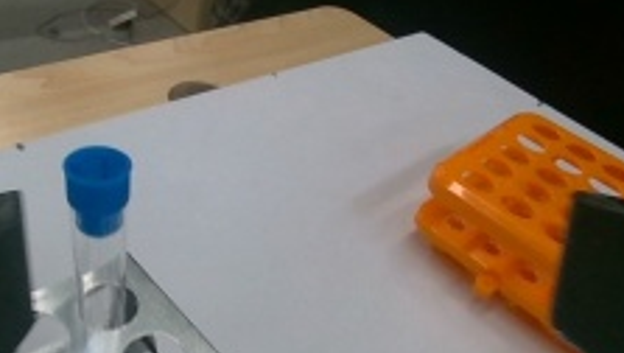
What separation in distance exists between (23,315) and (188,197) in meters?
0.24

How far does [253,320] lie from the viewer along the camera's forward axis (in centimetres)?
27.5

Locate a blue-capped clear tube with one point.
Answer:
[96,253]

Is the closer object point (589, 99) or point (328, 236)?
point (328, 236)

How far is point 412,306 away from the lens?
311mm

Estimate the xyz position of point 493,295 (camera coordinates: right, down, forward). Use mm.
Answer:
(94, 63, 332)

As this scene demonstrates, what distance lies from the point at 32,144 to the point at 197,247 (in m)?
0.12

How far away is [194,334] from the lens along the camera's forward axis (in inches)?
6.75

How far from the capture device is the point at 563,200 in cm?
33.5

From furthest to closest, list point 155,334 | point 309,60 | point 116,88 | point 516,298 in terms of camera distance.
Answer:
point 309,60
point 116,88
point 516,298
point 155,334

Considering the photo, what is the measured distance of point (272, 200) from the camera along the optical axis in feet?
1.13

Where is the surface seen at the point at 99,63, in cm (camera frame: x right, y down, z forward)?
(-16.1, -8.6, 44.7)

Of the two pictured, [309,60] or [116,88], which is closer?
[116,88]

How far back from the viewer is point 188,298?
0.898 ft

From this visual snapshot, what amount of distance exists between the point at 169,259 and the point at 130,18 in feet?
5.85

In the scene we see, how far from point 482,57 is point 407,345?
1.05 metres

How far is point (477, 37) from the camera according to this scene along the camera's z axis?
1252 millimetres

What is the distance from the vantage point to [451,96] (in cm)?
50.1
